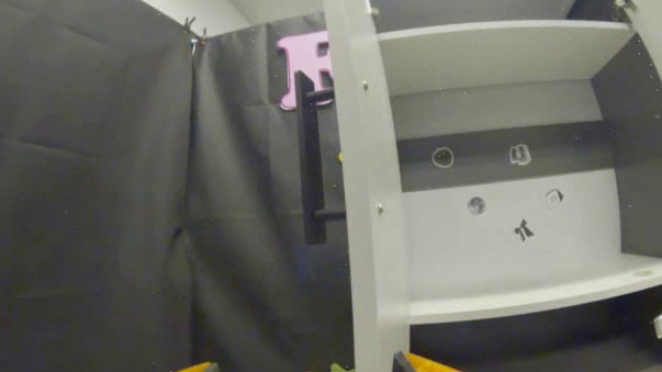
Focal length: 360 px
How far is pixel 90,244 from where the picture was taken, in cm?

70.2 centimeters.

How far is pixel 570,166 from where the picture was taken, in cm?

61.2 centimeters.

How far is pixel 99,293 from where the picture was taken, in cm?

68.7 centimeters.

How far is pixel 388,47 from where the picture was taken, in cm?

53.0 centimeters.

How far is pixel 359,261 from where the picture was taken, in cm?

18.8 centimeters.

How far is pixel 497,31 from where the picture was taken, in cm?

46.6 centimeters.

